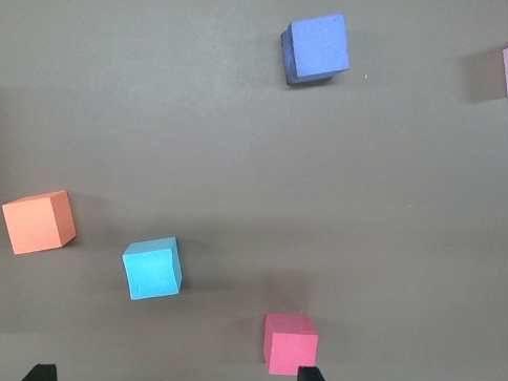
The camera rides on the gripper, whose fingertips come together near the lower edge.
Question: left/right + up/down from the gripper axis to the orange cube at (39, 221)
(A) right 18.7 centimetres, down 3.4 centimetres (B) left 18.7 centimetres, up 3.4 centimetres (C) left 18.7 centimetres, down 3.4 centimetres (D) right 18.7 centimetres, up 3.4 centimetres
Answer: B

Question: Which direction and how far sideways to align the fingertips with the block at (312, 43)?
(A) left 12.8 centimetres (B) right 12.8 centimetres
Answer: B

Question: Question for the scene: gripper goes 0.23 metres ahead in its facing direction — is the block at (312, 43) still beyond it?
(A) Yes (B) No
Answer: A

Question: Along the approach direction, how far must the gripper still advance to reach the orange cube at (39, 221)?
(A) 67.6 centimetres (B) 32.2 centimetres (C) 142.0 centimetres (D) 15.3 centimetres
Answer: B

